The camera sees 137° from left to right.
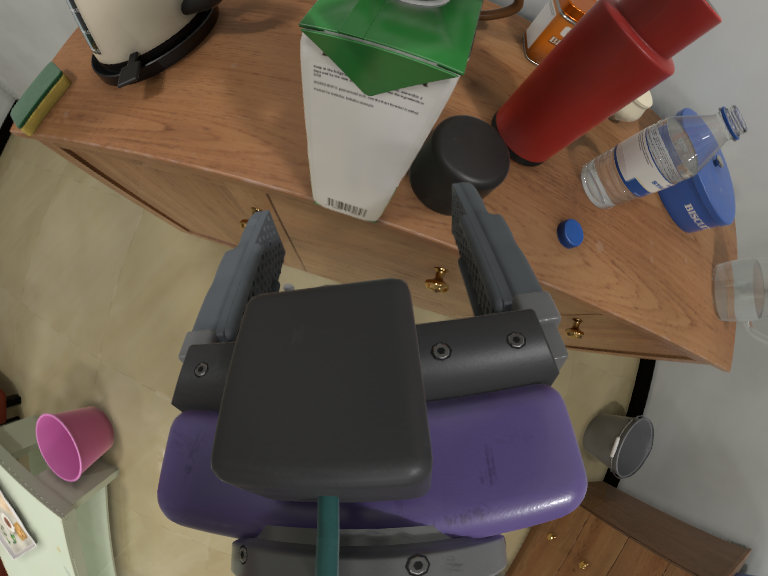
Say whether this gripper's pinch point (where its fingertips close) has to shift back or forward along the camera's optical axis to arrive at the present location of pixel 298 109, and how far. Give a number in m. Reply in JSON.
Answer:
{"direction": "forward", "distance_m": 0.117}

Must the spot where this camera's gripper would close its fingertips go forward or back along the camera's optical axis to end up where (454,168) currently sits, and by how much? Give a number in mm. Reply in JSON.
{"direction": "forward", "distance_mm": 67}

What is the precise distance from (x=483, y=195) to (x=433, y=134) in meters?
0.063

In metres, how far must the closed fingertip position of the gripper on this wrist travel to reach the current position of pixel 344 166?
0.046

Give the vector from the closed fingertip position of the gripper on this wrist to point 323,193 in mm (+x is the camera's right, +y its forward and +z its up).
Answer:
(-35, 79, 37)

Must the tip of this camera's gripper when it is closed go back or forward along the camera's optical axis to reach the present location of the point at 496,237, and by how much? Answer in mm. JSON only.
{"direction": "back", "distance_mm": 45}

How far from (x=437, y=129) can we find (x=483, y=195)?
6.4cm

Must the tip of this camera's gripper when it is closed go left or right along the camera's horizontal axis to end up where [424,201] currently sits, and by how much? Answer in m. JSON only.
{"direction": "right", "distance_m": 0.046}

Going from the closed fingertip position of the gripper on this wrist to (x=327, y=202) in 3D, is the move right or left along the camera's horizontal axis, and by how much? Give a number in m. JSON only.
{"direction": "left", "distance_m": 0.035}

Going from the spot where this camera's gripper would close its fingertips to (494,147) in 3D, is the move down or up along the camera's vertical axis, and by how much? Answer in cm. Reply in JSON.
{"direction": "up", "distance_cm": 7.8}

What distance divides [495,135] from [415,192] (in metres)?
0.088

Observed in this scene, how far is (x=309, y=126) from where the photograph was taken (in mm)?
144

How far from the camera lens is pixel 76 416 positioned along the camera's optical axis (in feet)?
2.272

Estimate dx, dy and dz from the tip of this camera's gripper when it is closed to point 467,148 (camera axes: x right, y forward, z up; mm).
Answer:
(74, 70, 72)

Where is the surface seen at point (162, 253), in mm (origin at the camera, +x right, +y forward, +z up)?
(-793, 959, 124)

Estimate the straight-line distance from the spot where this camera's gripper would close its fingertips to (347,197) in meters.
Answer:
0.081

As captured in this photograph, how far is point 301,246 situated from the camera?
56.8cm

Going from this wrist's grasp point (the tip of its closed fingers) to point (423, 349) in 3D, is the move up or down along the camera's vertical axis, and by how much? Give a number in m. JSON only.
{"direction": "down", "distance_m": 0.048}

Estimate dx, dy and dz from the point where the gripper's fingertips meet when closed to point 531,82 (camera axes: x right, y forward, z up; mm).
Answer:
(139, 66, 146)

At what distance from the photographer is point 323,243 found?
489 mm
